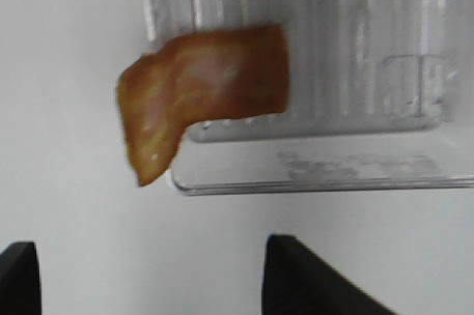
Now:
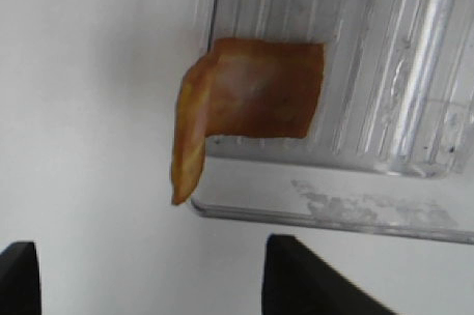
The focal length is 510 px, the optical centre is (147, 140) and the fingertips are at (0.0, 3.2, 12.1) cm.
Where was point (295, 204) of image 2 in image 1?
[277, 173]
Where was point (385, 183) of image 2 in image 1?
[374, 143]
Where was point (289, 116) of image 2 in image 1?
[265, 94]
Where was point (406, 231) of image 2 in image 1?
[385, 184]
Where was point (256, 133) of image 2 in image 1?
[238, 114]
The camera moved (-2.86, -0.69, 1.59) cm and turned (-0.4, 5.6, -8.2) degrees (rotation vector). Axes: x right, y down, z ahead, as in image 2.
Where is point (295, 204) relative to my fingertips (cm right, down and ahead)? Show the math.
Same point in image 1: (277, 173)
Lens distortion: small
Without the rotation = (277, 173) rotated by (0.4, -5.6, 8.2) degrees = (220, 183)
Shift in x = 220 - 295 = -75 px
Pixels from centre = 220 - 147 = 73 px
Depth = (focal length × move right - pixels from centre × move ahead) / shift = (510 × (-2.86) - 73 × 1.59) / (-75) = (-1458.6 - 116.07) / (-75) = -1574.67 / (-75) = 21.0 cm
Right of the camera = (x - centre x) × depth / focal length = (295 - 147) × 21.0 / 510 = 6.1 cm
Down from the camera = (y - centre y) × depth / focal length = (204 - 140) × 21.0 / 510 = 2.6 cm
Offset = (right, down, depth) - fingertips = (6.1, 2.6, 21.0) - (0.0, 3.2, 12.1) = (6.1, -0.6, 8.9) cm
Between the fingers? no
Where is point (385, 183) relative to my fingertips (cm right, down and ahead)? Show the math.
Same point in image 1: (374, 143)
Lens distortion: small
Without the rotation = (374, 143) rotated by (0.4, -5.6, 8.2) degrees = (314, 167)
Shift in x = 314 - 385 = -71 px
Pixels from centre = 314 - 147 = 167 px
Depth = (focal length × move right - pixels from centre × move ahead) / shift = (510 × (-2.86) - 167 × 1.59) / (-71) = (-1458.6 - 265.53) / (-71) = -1724.13 / (-71) = 24.3 cm
Right of the camera ≈ 11.2 cm
Down from the camera ≈ 2.1 cm
Offset = (right, down, depth) - fingertips = (11.2, 2.1, 24.3) - (0.0, 3.2, 12.1) = (11.2, -1.1, 12.2) cm
Between the fingers? no
